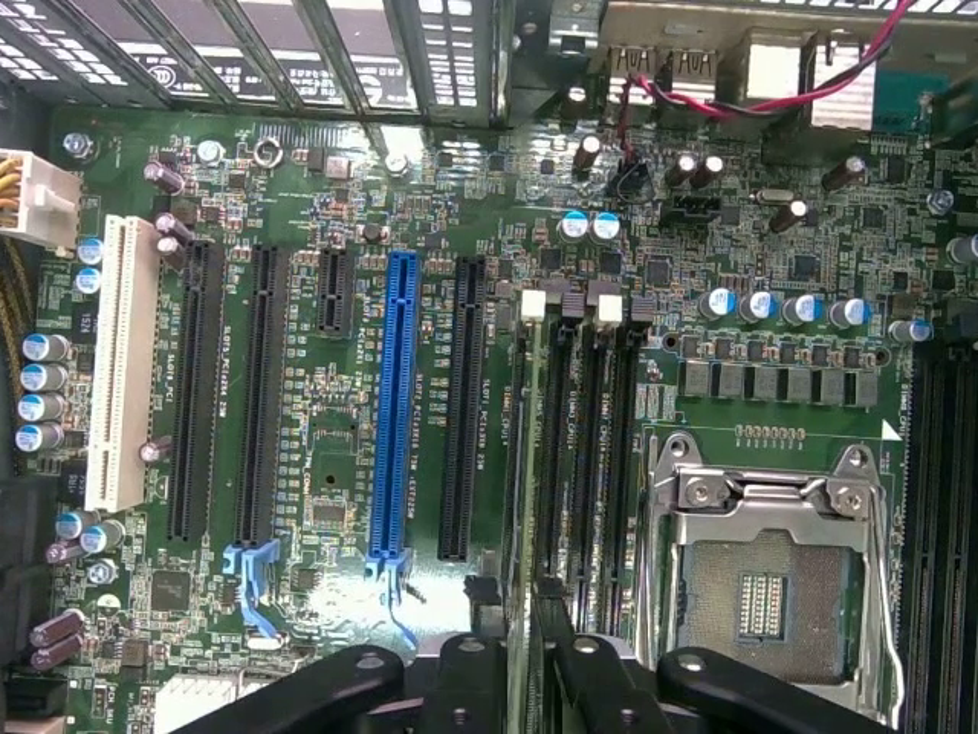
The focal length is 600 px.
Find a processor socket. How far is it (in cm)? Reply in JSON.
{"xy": [764, 587], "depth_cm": 18.2}
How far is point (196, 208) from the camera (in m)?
0.186
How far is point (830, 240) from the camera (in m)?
0.187
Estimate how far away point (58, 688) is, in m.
0.182
